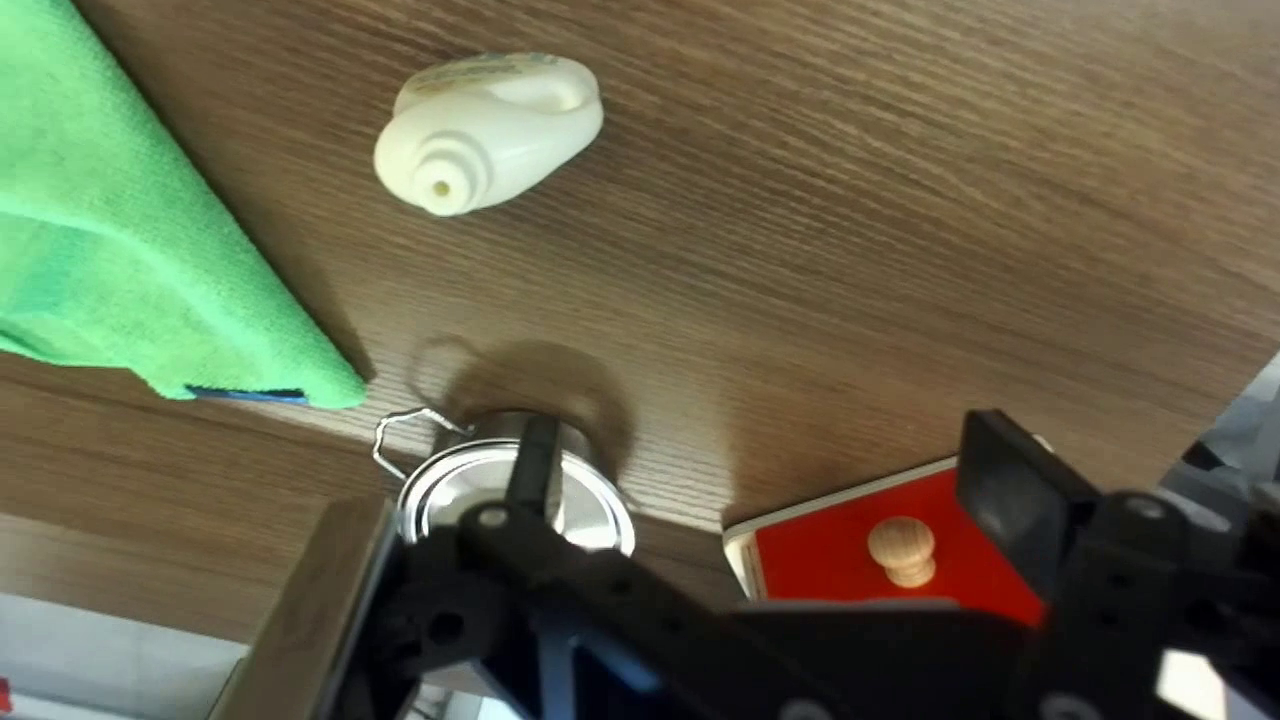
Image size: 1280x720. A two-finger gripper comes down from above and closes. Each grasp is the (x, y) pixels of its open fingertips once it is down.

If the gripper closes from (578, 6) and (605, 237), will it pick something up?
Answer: No

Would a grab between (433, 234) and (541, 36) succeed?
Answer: Yes

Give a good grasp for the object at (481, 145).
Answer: [[482, 41], [504, 224]]

